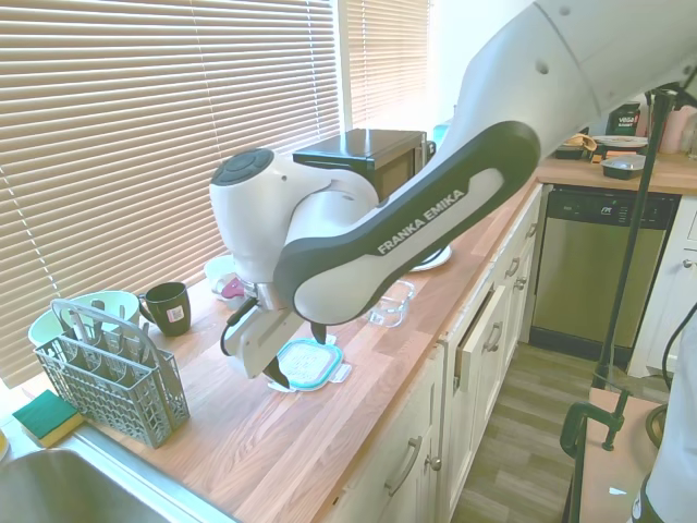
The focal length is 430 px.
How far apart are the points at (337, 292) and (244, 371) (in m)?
0.222
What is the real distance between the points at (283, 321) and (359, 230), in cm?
24.4
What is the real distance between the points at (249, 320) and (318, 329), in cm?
16.7
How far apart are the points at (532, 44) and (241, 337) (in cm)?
40.8
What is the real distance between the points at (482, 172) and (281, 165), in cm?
20.6
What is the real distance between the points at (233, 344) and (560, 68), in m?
0.427
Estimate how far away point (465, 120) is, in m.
0.336
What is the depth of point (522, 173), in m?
0.333
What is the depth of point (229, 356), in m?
0.535
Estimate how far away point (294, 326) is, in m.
0.589
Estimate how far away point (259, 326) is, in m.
0.522
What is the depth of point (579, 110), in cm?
33.0
